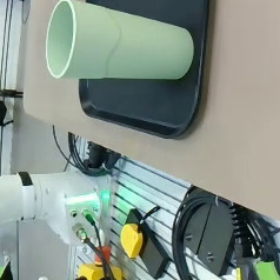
[request] What's the range from the camera to the spot at pixel (5, 210)?
[reply] 90.6 cm
[request] What's the distance from my viewpoint to the mint cup located at (119, 40)?
[reply] 44.2 cm
[request] Check whether the distance from the camera to the spot at pixel (38, 0) exceeds 70 cm.
[reply] yes
[request] Need depth of the spot at pixel (161, 216) from the camera.
[reply] 80.8 cm
